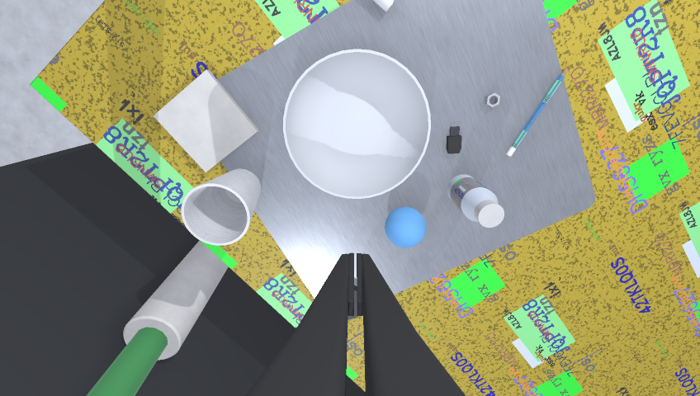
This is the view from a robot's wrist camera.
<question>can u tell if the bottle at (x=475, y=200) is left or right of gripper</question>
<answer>right</answer>
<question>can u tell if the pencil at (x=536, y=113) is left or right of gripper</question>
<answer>right</answer>
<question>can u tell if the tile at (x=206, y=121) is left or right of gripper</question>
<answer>left</answer>
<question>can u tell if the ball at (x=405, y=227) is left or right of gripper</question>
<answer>right</answer>
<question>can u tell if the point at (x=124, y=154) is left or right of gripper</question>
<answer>left</answer>
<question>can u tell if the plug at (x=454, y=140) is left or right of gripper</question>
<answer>right</answer>
